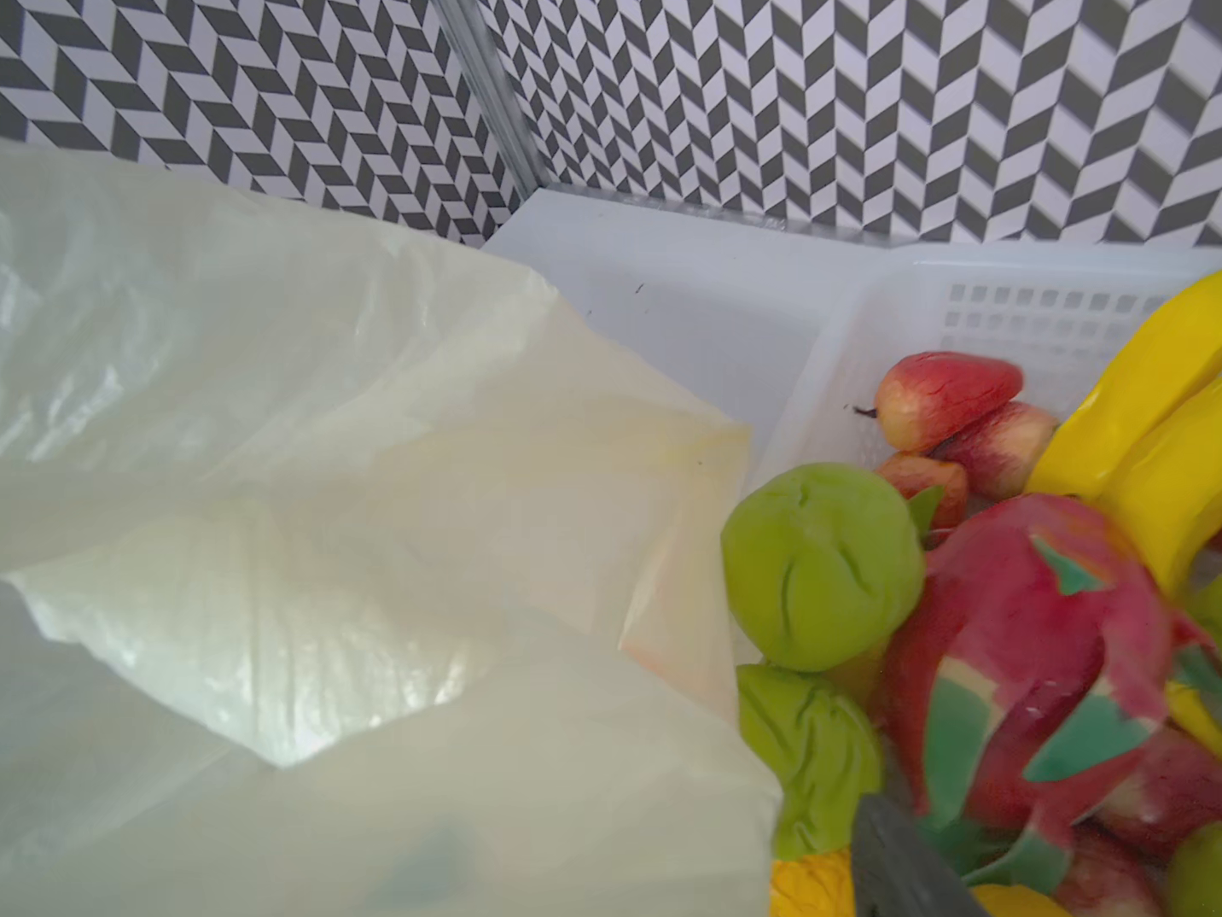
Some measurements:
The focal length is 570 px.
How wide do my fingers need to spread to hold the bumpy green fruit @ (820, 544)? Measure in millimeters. 71
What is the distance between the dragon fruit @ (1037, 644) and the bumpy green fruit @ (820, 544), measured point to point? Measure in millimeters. 70
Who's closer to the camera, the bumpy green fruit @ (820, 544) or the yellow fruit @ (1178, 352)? bumpy green fruit
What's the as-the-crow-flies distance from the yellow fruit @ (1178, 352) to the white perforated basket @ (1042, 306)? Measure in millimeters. 61
